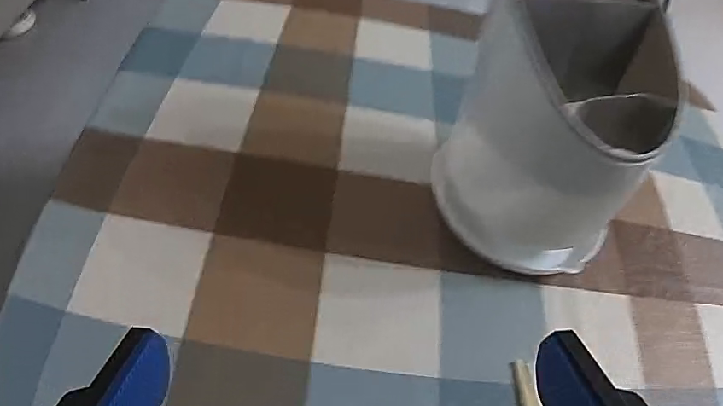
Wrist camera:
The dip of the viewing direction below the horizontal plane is 49°.
